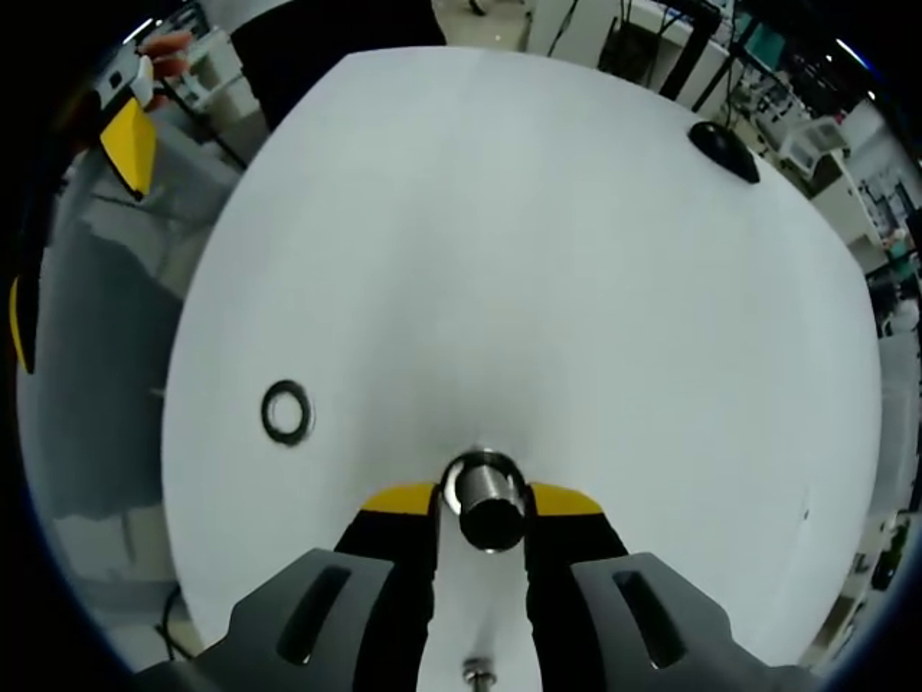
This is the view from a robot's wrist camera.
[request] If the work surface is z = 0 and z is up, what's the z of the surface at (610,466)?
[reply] Approx. 0 millimetres
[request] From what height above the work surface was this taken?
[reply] Approx. 146 millimetres
